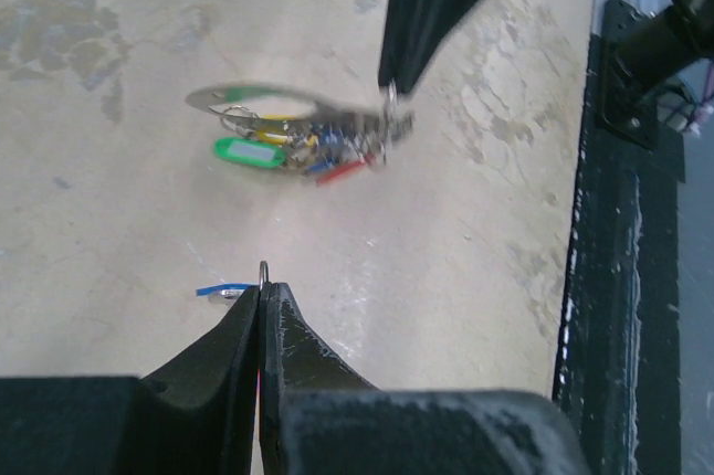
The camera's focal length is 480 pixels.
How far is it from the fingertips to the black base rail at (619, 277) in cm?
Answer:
39 cm
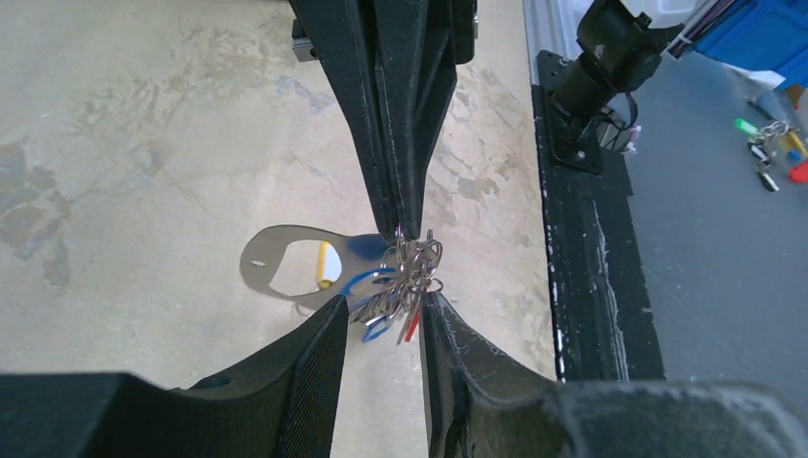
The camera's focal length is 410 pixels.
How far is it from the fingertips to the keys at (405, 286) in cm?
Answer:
1 cm
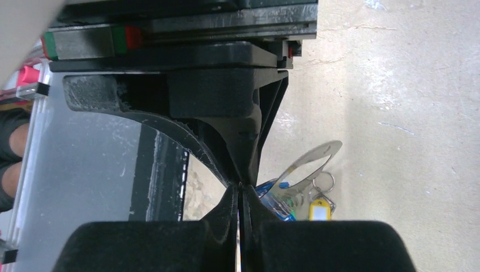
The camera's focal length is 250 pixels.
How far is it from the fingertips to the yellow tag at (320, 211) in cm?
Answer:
15 cm
